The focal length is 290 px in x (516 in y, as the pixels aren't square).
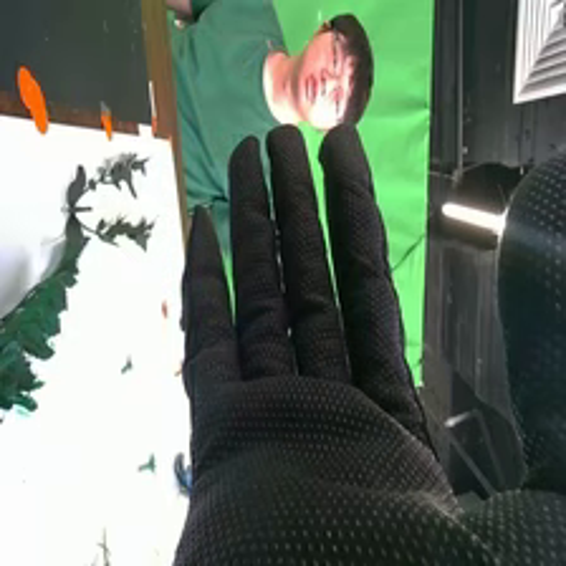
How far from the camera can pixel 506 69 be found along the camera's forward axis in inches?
81.76

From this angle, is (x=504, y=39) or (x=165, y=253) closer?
(x=165, y=253)

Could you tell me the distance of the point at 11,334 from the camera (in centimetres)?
14.1

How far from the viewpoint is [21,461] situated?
14.5 cm

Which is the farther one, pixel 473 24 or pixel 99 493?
pixel 473 24

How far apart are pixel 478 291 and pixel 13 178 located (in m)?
2.817

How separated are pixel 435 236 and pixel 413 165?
4.980 feet

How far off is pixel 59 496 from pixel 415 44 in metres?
1.674

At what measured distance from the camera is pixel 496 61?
2.141 m

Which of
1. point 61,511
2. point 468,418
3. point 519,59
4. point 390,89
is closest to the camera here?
point 61,511

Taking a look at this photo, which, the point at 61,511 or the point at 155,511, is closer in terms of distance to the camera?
the point at 61,511

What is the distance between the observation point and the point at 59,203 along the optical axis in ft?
0.599

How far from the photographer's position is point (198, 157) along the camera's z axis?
0.896 m

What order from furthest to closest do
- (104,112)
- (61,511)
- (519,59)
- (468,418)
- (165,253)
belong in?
(468,418) → (519,59) → (165,253) → (104,112) → (61,511)

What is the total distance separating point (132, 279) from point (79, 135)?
9.3 centimetres

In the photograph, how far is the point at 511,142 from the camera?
6.769 feet

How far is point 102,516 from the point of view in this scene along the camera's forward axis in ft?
0.675

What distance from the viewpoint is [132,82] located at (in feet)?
1.001

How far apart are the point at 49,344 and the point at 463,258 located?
113.83 inches

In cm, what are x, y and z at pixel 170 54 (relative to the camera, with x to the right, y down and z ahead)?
(-19.2, -21.2, 47.2)

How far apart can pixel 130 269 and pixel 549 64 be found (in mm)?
2542

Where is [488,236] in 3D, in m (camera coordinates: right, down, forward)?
(1.608, -0.199, 2.243)

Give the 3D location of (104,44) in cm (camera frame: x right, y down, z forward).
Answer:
(-16.2, -11.9, 25.3)
